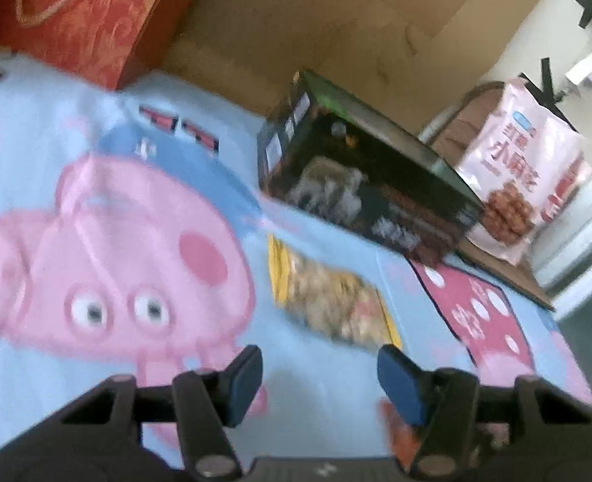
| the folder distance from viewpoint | Not found. |
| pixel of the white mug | Not in this picture. |
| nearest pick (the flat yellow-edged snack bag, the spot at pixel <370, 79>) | The flat yellow-edged snack bag. |
